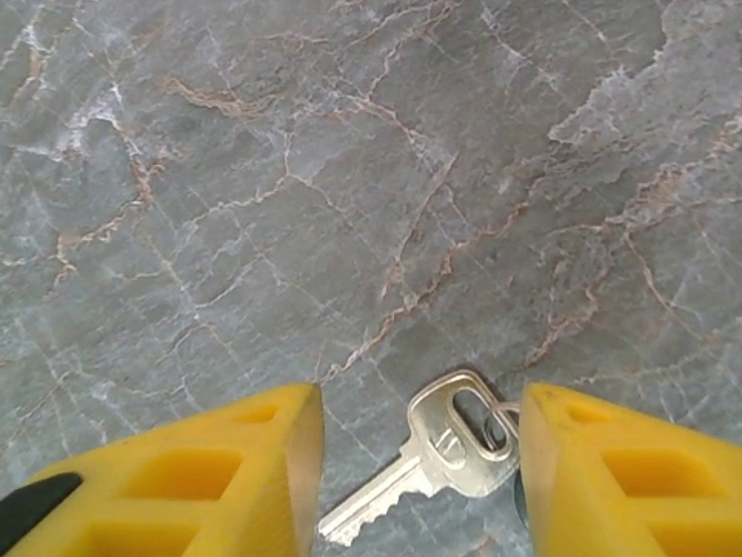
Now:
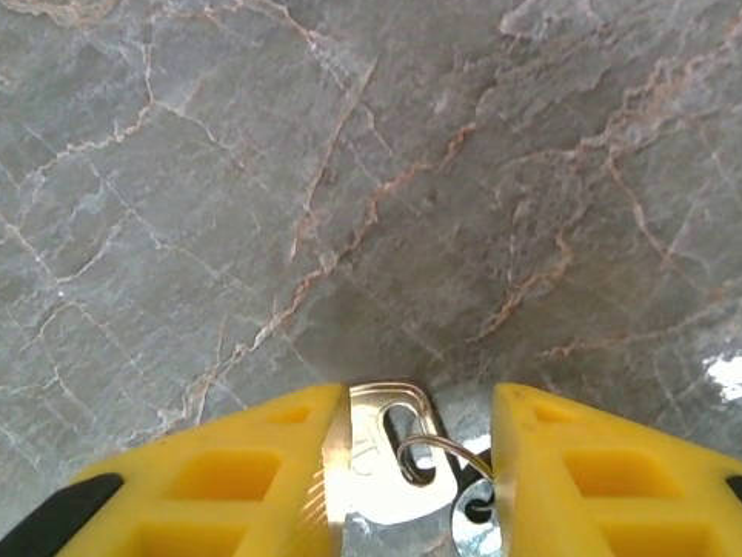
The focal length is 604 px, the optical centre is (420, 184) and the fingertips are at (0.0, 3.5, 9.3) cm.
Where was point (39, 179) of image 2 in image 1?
[193, 227]
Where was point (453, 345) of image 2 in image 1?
[503, 372]
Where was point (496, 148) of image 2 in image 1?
[543, 221]
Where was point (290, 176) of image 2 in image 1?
[387, 234]
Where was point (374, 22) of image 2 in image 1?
[458, 126]
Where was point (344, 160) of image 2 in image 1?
[428, 224]
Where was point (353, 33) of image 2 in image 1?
[442, 133]
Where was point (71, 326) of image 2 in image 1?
[201, 344]
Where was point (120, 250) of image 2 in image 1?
[249, 284]
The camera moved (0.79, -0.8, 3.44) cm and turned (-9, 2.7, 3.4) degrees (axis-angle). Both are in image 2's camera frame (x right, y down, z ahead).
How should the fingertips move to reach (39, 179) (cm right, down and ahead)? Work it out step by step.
Same point in image 1: (193, 227)
Lens distortion: small
With the camera's turn undone = (193, 227) rotated by (9, -2.7, -3.4) degrees = (160, 146)
Shift in x = 160 - 39 = 121 px
Pixels from centre = 160 - 420 = -260 px
Depth = (focal length * move right - pixels from centre * move ahead) / shift = (604 * 0.79 - (-260) * 3.44) / 121 = (477.16 - (-894.4)) / 121 = 1371.56 / 121 = 11.3 cm
Right of the camera = (x - centre x) * depth / focal length = (39 - 420) * 11.3 / 604 = -7.1 cm
Down from the camera = (y - centre y) * depth / focal length = (179 - 184) * 11.3 / 604 = -0.1 cm
From the fingertips = (right, down, depth) - fingertips = (-7.1, -0.1, 11.3) - (0.0, 3.5, 9.3) = (-7.1, -3.6, 2.0) cm
Between the fingers? no
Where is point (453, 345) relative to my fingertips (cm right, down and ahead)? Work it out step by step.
Same point in image 1: (503, 372)
Lens distortion: small
With the camera's turn undone = (503, 372) rotated by (9, -2.7, -3.4) degrees = (480, 267)
Shift in y = 267 - 345 = -78 px
Pixels from centre = 267 - 184 = 83 px
Depth = (focal length * move down - pixels from centre * move ahead) / shift = (604 * (-0.8) - 83 * 3.44) / (-78) = (-483.2 - 285.52) / (-78) = -768.72 / (-78) = 9.9 cm
Right of the camera = (x - centre x) * depth / focal length = (453 - 420) * 9.9 / 604 = 0.5 cm
Down from the camera = (y - centre y) * depth / focal length = (345 - 184) * 9.9 / 604 = 2.6 cm
From the fingertips = (right, down, depth) - fingertips = (0.5, 2.6, 9.9) - (0.0, 3.5, 9.3) = (0.5, -0.9, 0.6) cm
Between the fingers? maybe
